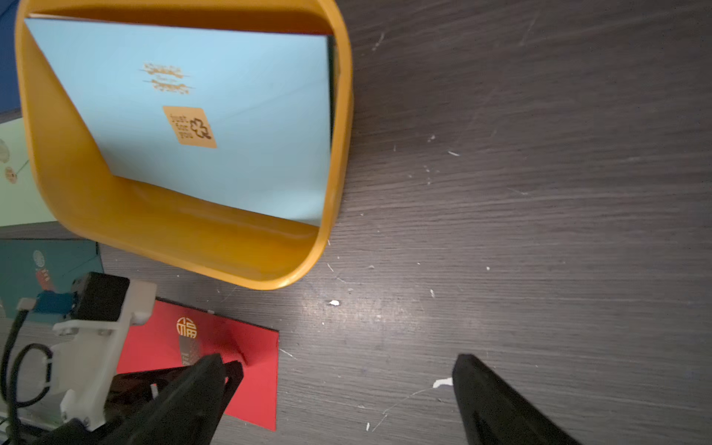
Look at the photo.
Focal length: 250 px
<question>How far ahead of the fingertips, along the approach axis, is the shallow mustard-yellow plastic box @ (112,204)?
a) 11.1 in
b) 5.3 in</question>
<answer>b</answer>
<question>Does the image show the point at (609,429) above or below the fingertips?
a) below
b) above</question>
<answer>a</answer>
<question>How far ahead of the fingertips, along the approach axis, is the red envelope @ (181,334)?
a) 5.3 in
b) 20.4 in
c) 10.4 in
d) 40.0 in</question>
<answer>a</answer>
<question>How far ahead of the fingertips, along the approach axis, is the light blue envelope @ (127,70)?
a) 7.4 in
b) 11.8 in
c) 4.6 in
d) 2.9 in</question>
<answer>c</answer>
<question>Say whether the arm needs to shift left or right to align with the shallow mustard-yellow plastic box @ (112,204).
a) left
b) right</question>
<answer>a</answer>
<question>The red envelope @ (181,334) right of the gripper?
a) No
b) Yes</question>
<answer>a</answer>
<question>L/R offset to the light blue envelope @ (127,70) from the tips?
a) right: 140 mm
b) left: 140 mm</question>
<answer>b</answer>
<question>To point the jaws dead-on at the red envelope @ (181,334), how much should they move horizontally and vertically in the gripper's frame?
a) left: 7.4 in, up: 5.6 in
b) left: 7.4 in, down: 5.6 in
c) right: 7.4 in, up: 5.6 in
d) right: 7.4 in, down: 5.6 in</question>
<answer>b</answer>
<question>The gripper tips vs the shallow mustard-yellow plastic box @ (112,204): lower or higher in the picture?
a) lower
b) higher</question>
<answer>a</answer>
